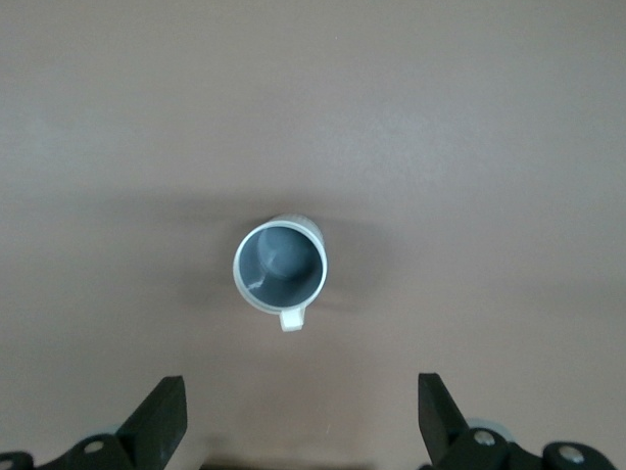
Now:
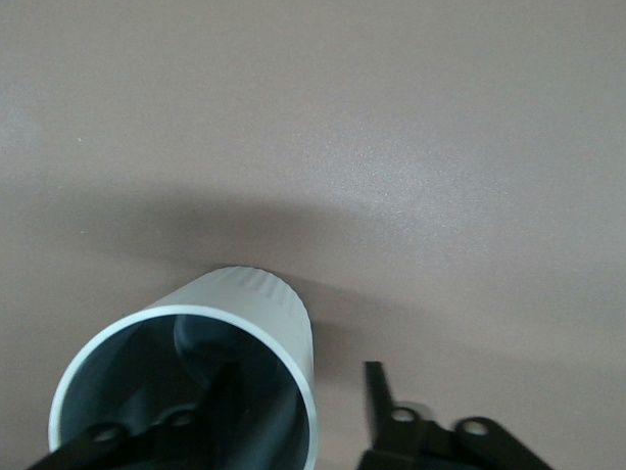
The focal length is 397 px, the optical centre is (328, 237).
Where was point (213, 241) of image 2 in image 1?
[274, 201]
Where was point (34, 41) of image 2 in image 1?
[180, 121]
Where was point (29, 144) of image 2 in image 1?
[184, 168]
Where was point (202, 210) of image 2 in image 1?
[267, 188]
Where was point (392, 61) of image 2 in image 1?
[346, 104]
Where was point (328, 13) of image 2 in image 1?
[312, 86]
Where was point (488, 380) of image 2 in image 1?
[414, 251]
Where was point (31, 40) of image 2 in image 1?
[179, 120]
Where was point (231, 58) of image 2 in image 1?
[270, 115]
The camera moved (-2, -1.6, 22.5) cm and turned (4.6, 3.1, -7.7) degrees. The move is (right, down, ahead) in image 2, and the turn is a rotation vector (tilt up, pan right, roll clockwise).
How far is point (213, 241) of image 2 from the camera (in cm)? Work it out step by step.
Match in image 1: (274, 201)
Lens distortion: small
Without the rotation = (274, 201) rotated by (-4.6, -3.1, 7.7) degrees = (256, 224)
Shift in x = 256 - 213 = 43 px
Pixels from centre = 256 - 328 = -72 px
Depth = (focal length * move right - pixels from centre * move ahead) / shift = (397 * (-2) - (-72) * 22.5) / 43 = (-794 - (-1620)) / 43 = 826 / 43 = 19.2 cm
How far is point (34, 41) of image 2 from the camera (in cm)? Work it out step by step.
Match in image 1: (180, 121)
Lens distortion: small
Without the rotation = (180, 121) rotated by (-4.6, -3.1, 7.7) degrees = (174, 133)
Shift in x = 174 - 34 = 140 px
Pixels from centre = 174 - 328 = -154 px
Depth = (focal length * move right - pixels from centre * move ahead) / shift = (397 * (-2) - (-154) * 22.5) / 140 = (-794 - (-3465)) / 140 = 2671 / 140 = 19.1 cm
